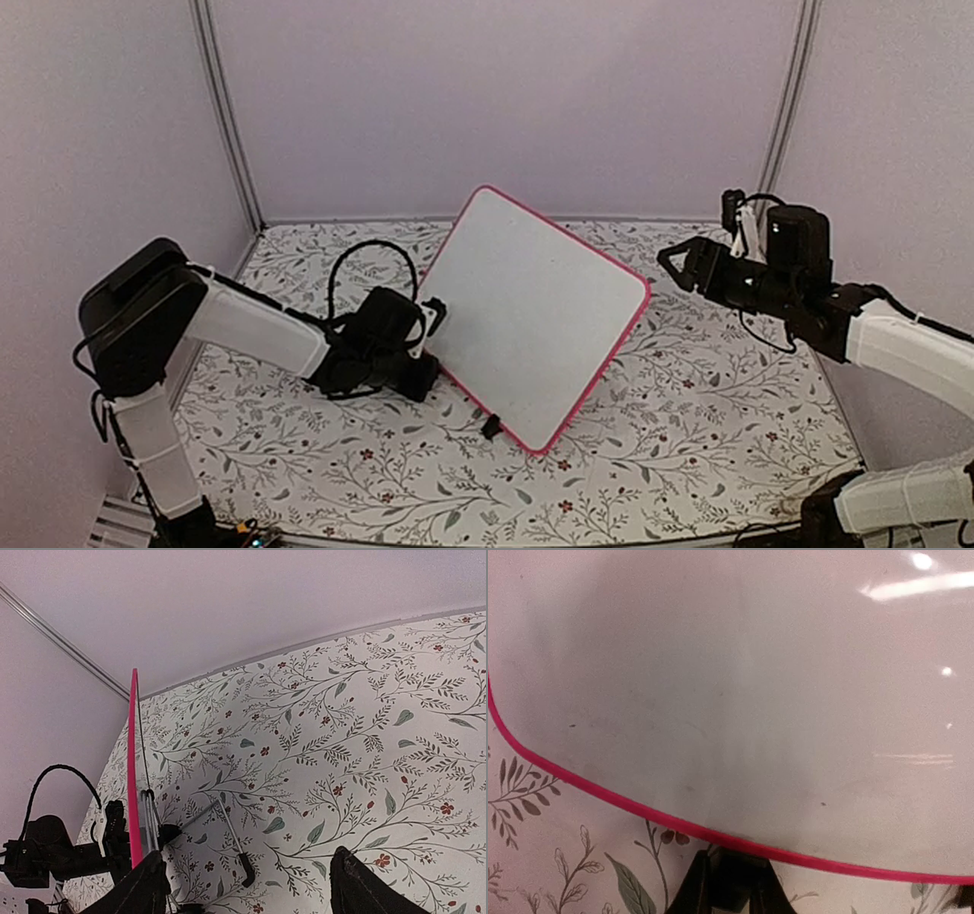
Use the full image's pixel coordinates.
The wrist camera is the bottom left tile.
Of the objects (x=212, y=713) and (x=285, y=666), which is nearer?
(x=285, y=666)

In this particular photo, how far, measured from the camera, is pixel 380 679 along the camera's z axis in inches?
13.79

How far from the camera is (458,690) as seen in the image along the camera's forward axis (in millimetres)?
263

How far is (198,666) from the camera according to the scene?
67.6 cm

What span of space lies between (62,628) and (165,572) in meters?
0.480

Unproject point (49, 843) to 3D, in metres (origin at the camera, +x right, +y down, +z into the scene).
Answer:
(-0.291, 0.169, 0.286)

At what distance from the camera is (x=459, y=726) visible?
0.243 meters

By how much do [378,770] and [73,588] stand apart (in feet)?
2.549

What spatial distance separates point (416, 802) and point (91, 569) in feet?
2.462

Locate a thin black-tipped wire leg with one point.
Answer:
(247, 871)

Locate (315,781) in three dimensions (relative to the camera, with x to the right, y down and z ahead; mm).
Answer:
(94, 66, 332)

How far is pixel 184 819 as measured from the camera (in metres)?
0.432

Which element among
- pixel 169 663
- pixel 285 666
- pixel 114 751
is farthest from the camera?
pixel 114 751

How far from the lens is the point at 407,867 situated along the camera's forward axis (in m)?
0.207

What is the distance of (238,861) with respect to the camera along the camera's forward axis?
32.8 centimetres

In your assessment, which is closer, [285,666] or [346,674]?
[346,674]

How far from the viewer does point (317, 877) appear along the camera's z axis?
259mm

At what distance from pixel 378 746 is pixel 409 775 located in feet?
0.195
